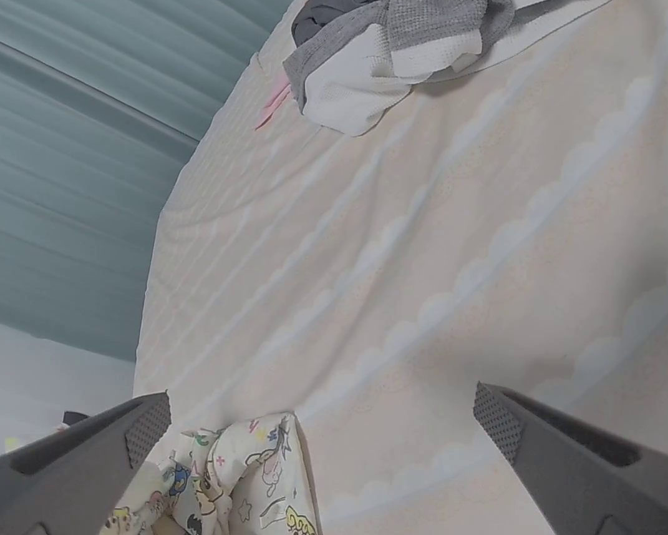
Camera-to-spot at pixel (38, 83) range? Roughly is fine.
3 feet.
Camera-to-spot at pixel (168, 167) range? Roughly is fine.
4 feet.
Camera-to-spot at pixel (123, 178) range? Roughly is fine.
4 feet.
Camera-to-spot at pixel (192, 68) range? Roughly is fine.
4 feet.
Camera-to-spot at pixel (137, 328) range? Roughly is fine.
6 feet.
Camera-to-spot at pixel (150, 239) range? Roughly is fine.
5 feet.
